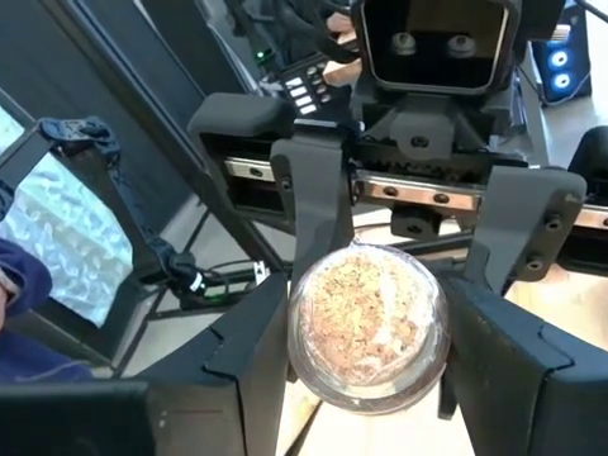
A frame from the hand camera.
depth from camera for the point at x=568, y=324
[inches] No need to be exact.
Around 19 inches.
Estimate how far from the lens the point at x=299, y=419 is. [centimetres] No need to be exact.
58 centimetres.
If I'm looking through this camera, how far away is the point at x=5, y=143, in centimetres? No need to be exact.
Roughly 230 centimetres.
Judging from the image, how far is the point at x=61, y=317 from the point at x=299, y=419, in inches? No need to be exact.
That's roughly 78 inches.
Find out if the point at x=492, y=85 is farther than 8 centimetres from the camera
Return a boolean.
True
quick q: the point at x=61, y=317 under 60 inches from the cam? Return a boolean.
False
